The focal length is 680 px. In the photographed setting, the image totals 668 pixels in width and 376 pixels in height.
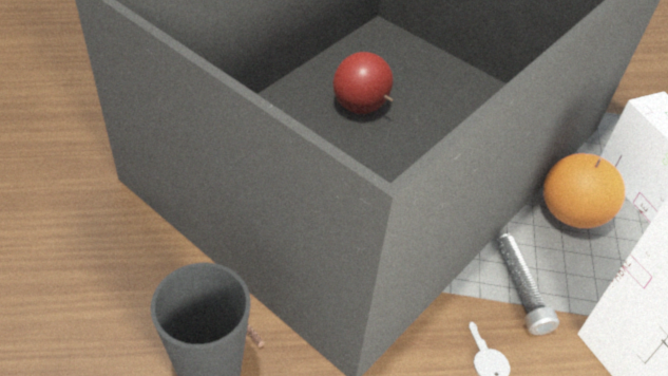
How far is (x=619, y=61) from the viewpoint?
64.1 centimetres

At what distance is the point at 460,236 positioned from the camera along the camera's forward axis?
0.535 meters

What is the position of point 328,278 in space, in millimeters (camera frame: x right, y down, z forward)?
(-4, 62, 468)

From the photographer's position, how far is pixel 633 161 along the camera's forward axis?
0.662m

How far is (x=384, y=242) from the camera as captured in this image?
0.400 meters

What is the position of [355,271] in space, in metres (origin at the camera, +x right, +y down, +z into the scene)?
(0.013, 0.054, 0.439)

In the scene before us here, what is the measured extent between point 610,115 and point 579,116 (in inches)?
5.83

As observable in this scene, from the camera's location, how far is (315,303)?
1.654 feet

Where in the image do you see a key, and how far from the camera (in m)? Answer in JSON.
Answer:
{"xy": [489, 360], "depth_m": 0.552}

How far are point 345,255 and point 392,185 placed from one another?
0.259 ft

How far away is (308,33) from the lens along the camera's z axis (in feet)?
2.485

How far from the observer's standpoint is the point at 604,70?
0.607 meters

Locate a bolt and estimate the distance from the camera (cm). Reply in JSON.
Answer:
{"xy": [527, 288], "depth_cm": 58.1}

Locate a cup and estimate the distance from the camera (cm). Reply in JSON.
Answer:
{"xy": [203, 319], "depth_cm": 51.4}

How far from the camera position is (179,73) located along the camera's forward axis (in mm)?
453

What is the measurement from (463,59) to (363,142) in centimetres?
18.6

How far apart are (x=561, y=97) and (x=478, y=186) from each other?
0.112 m
